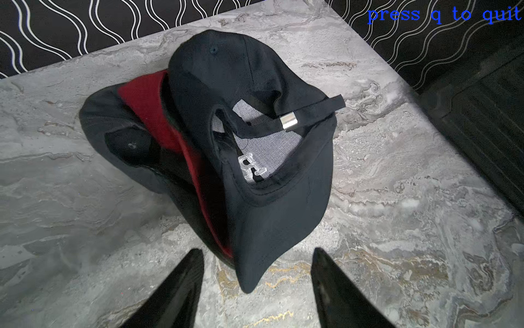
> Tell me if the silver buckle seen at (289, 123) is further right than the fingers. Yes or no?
Yes.
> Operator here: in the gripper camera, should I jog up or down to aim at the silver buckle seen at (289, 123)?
up
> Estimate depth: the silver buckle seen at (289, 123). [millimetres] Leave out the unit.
223
